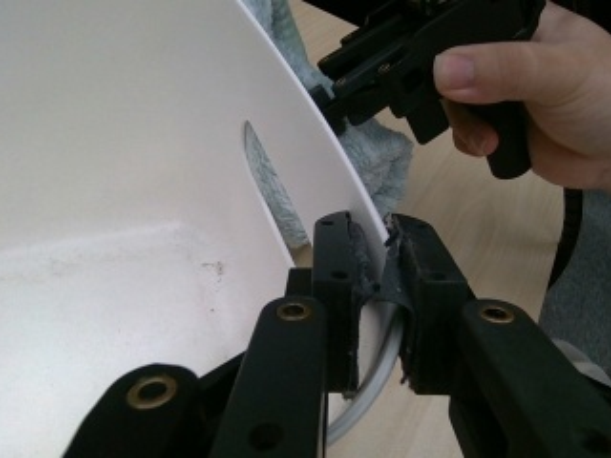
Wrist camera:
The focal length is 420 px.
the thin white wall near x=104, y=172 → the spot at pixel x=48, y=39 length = 7.1 centimetres
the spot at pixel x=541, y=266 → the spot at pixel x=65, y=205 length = 31.2 centimetres
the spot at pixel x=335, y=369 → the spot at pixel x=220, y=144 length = 17.9 centimetres
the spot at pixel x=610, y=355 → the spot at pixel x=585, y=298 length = 14.8 centimetres
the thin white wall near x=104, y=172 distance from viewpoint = 24.6 centimetres
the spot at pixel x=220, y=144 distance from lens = 23.5 centimetres
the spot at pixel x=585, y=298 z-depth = 100.0 centimetres
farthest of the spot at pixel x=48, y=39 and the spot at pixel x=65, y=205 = The spot at pixel x=65, y=205
